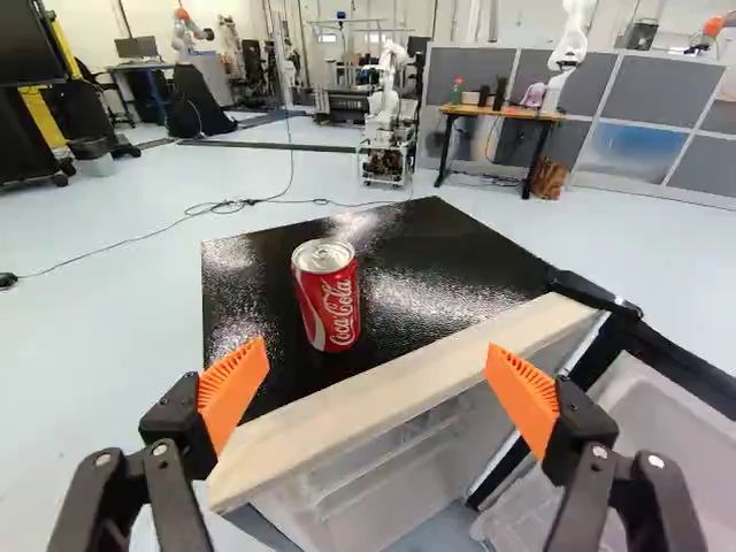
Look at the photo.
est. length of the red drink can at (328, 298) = 4.5 in
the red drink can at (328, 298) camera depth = 9.2 in
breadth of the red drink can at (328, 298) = 2.1 in
